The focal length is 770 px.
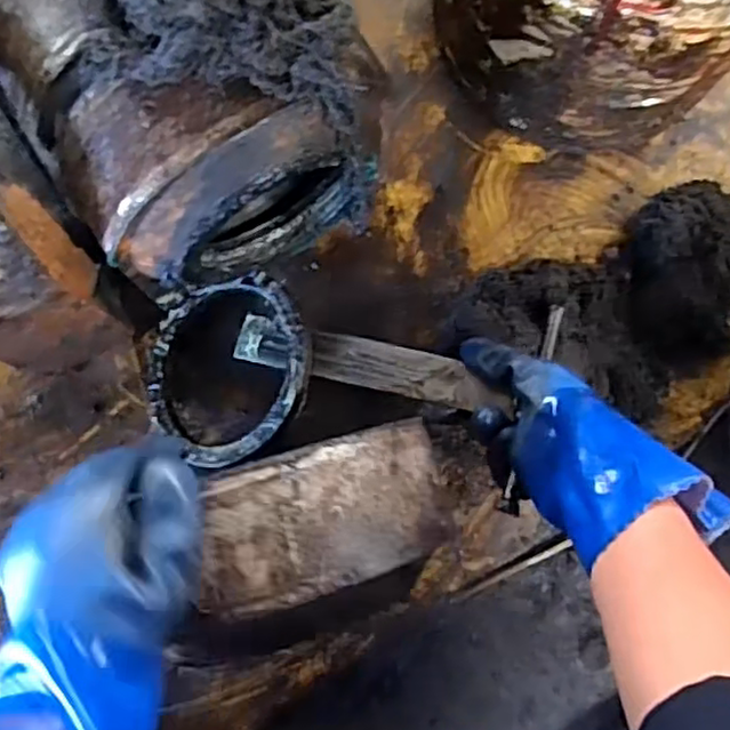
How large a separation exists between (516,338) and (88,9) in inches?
15.57

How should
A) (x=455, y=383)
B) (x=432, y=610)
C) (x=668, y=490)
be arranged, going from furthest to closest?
(x=432, y=610), (x=455, y=383), (x=668, y=490)

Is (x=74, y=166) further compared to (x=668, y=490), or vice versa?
(x=74, y=166)

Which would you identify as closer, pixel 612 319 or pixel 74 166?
pixel 74 166

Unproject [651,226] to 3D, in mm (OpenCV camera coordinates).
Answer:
(246, -118, 654)

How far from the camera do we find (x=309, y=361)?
586mm

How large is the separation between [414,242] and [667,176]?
0.246 m

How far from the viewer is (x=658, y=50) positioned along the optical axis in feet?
1.710

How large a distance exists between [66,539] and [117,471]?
0.138 feet

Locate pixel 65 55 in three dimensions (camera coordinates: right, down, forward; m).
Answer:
(-0.183, -0.190, 0.472)

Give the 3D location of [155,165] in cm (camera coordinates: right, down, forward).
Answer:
(-12.5, -12.0, 46.0)

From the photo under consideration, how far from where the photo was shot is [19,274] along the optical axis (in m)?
0.488

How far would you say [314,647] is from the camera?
64.3cm

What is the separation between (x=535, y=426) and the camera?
0.511 m

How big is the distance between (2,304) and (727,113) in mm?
638

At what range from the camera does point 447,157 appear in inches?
27.90

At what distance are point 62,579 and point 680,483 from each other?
1.079ft

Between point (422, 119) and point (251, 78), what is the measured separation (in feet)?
0.973

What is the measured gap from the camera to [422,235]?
698mm

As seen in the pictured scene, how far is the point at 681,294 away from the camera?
65.7 centimetres

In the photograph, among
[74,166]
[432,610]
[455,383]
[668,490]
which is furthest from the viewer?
[432,610]

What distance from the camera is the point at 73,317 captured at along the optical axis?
55.8 cm
